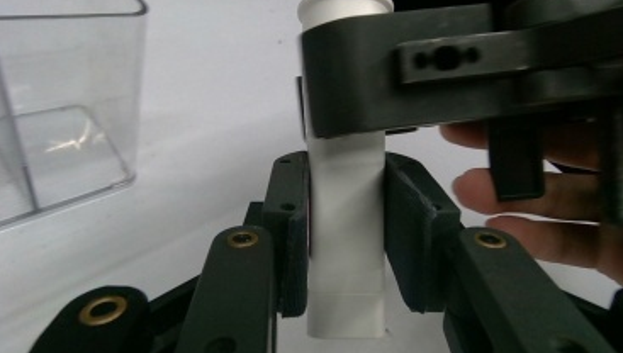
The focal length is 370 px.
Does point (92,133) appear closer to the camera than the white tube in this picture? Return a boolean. false
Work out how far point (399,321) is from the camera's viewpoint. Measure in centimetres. 18.2
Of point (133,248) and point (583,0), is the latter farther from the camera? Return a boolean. false
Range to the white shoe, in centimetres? no white shoe in this image
